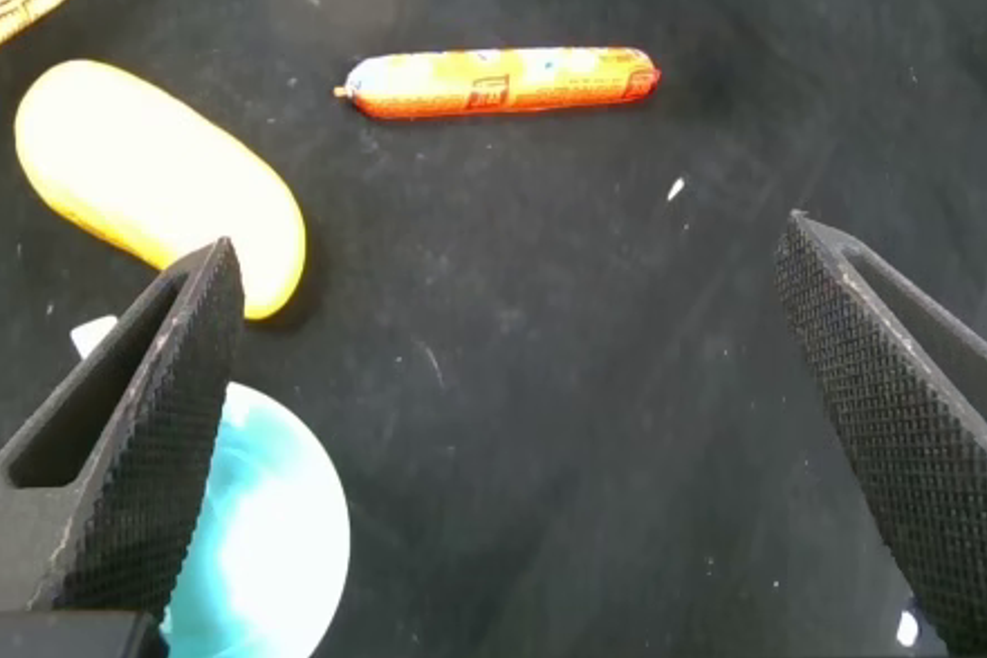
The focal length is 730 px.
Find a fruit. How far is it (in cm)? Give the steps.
Position in the image: (162, 187)
Endpoints: (22, 103), (306, 261)
Apparent size = √((306 − 22)² + (261 − 103)²) = 325 px
True size ≈ 11.3 cm
Distance from the camera = focal length × true size / apparent size = 730 × 11.3 / 325 = 25.4 cm
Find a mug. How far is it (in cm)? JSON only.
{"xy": [263, 546], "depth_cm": 24.9}
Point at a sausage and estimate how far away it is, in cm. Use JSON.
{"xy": [499, 86], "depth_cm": 34.3}
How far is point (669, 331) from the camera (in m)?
0.344
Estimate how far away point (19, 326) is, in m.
0.259
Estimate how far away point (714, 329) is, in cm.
35.3
